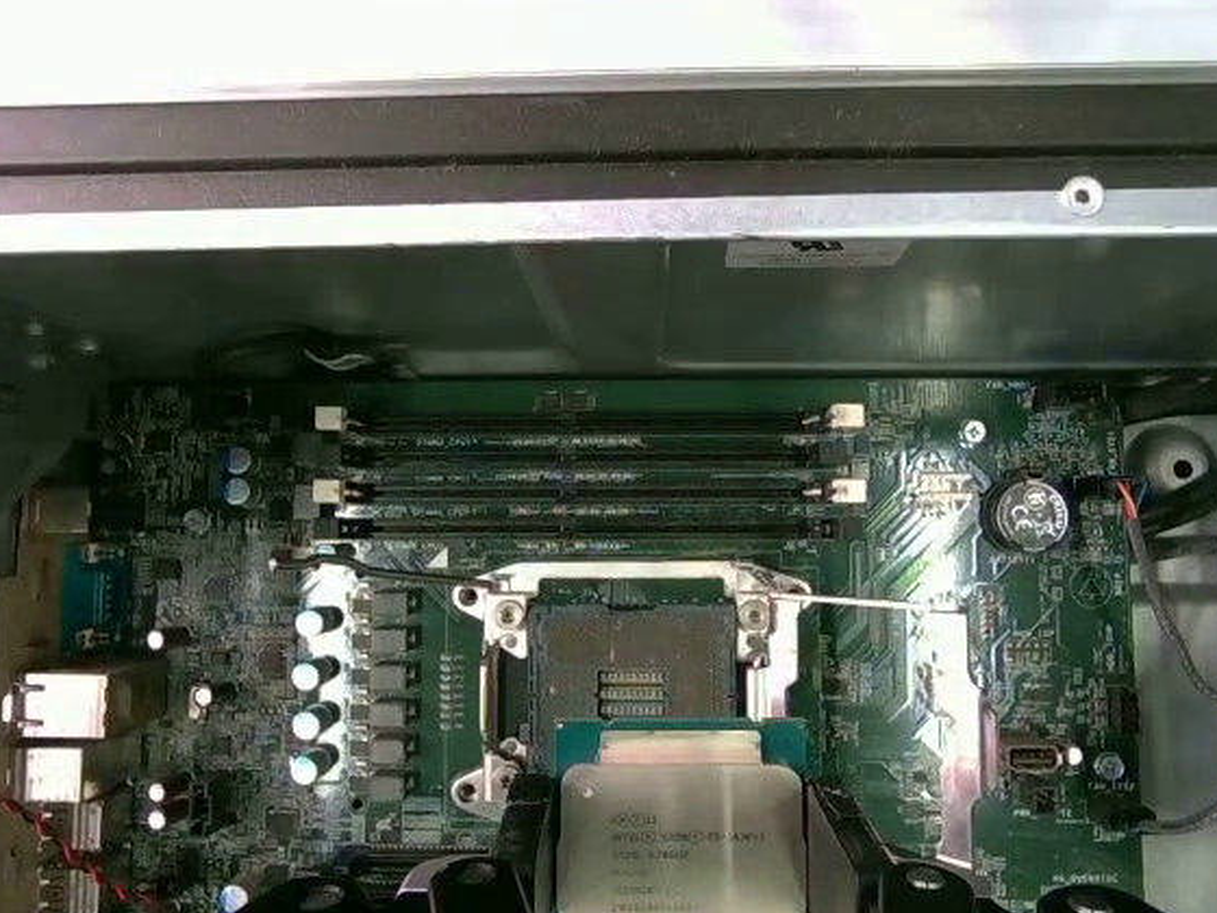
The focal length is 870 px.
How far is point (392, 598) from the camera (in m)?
0.245
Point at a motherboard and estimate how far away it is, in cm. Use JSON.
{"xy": [385, 581], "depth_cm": 25.1}
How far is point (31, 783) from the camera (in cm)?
22.3
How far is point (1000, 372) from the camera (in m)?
0.251
